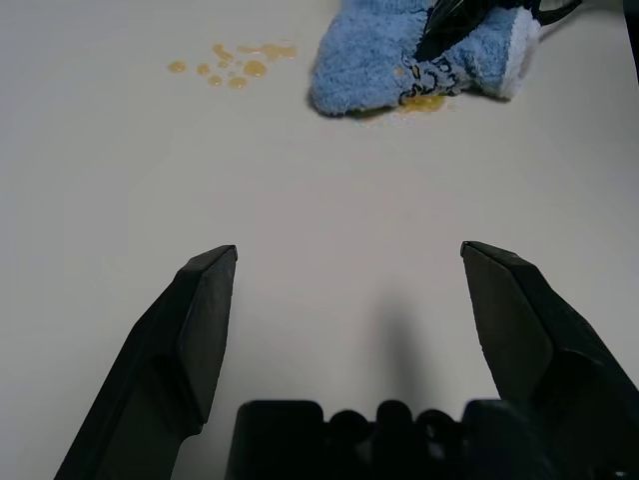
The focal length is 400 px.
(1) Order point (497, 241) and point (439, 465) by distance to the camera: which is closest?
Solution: point (439, 465)
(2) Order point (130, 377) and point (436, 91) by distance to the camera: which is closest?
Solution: point (130, 377)
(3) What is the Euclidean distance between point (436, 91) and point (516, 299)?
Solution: 0.206 m
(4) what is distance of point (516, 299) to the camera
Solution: 0.094 m
